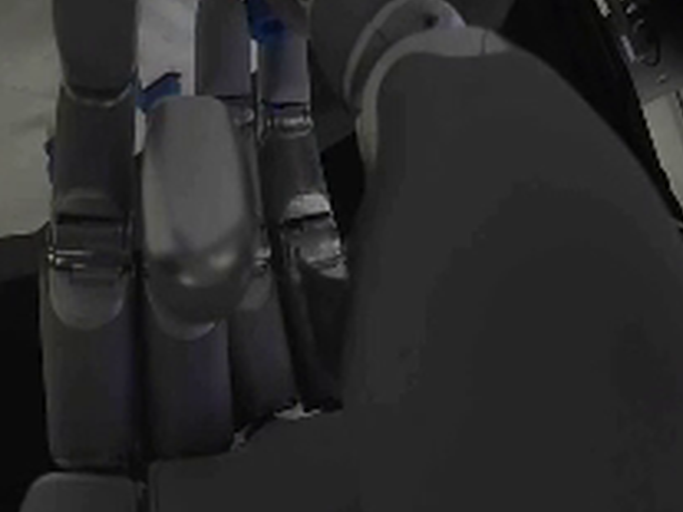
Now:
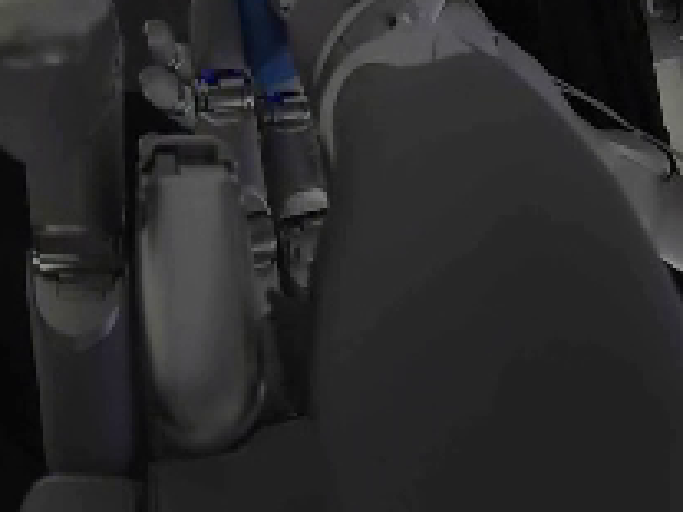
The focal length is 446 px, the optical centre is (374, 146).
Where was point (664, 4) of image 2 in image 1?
[644, 48]
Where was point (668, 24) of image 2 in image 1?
[649, 67]
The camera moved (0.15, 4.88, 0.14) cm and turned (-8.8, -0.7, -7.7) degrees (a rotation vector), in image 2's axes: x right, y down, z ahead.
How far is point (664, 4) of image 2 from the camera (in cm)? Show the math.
In image 1: (644, 48)
Lens distortion: too large to triangulate
Depth by eye ≈ 131.3 cm
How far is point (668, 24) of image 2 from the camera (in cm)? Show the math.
In image 1: (649, 67)
Lens distortion: too large to triangulate
Depth by eye ≈ 134.4 cm
